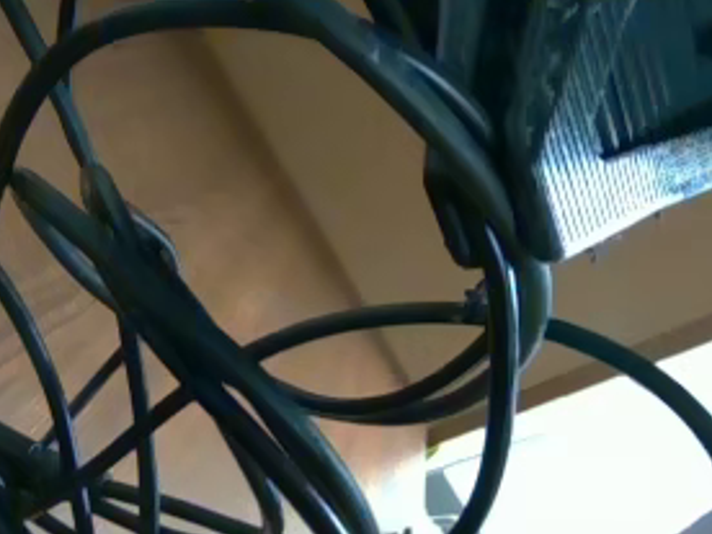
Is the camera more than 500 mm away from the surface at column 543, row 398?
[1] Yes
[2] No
1

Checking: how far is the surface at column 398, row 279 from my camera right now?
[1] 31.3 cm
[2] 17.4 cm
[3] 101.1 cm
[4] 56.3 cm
3

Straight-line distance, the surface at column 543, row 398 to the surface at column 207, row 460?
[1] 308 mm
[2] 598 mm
2

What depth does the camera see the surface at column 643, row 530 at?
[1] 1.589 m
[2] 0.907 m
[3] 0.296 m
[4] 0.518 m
2

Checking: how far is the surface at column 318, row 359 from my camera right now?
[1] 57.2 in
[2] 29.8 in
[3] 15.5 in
2

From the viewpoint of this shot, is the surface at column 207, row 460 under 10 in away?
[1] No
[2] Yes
1

